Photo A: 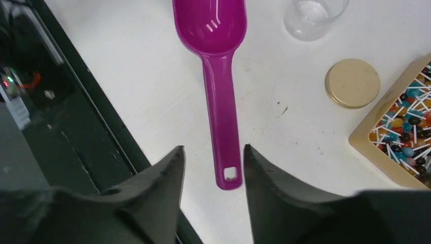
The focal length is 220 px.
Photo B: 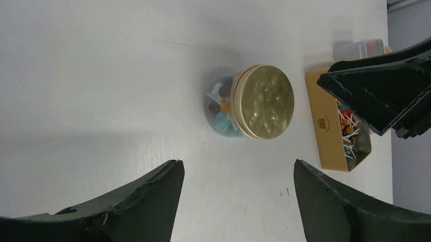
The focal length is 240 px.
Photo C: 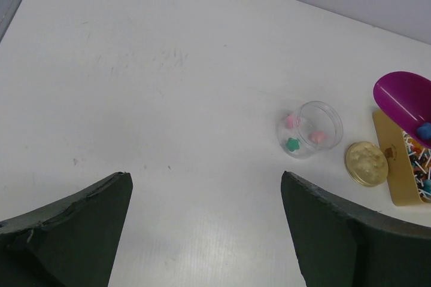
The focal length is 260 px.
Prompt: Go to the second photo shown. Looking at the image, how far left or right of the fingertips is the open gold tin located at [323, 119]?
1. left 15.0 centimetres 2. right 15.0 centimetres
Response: 2

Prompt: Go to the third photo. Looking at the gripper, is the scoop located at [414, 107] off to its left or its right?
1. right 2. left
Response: 1

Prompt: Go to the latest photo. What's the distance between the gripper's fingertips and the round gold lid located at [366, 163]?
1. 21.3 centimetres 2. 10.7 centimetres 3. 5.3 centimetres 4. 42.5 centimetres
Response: 4

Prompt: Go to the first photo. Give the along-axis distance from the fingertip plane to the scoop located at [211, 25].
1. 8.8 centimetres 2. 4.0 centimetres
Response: 1

